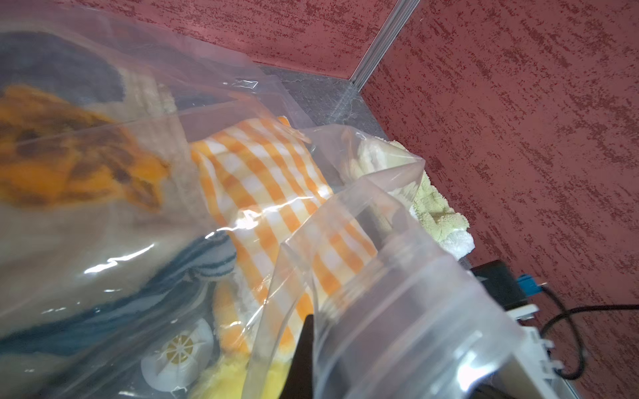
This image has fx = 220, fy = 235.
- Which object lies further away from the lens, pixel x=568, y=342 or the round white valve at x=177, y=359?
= pixel x=568, y=342
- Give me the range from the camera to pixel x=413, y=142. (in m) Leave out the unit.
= 0.617
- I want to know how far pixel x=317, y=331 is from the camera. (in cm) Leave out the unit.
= 8.1
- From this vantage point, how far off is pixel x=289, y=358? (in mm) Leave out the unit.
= 189
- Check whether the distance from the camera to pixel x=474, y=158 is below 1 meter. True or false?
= True.
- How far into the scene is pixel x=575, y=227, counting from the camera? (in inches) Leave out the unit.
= 16.2
